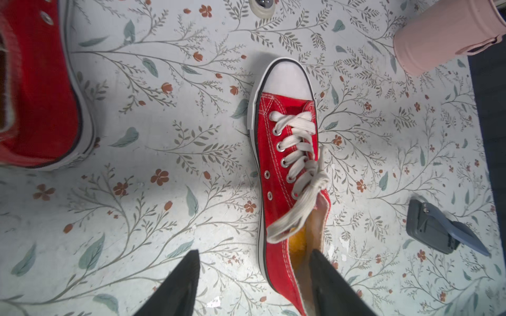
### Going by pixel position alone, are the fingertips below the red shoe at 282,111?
Yes.

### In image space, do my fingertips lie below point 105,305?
No.

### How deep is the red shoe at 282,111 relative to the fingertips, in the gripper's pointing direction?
5 inches from the fingertips.

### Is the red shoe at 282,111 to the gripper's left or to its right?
Looks like right.

